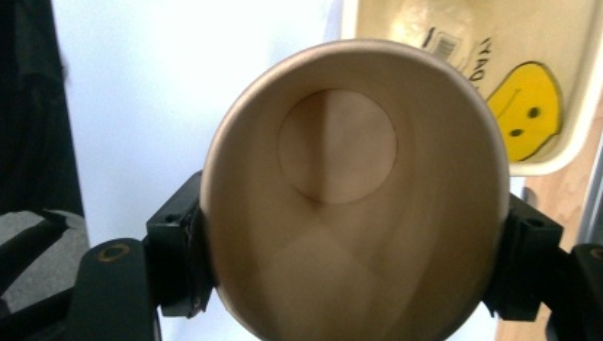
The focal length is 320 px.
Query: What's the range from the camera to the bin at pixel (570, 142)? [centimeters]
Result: About 20 cm.
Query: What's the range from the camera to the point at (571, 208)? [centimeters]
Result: About 39 cm.
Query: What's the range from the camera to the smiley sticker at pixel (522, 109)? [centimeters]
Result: About 24 cm.
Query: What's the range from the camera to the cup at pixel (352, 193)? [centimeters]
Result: About 15 cm.
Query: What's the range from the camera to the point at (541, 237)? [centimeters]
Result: About 7 cm.
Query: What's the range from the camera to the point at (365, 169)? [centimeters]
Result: About 14 cm.
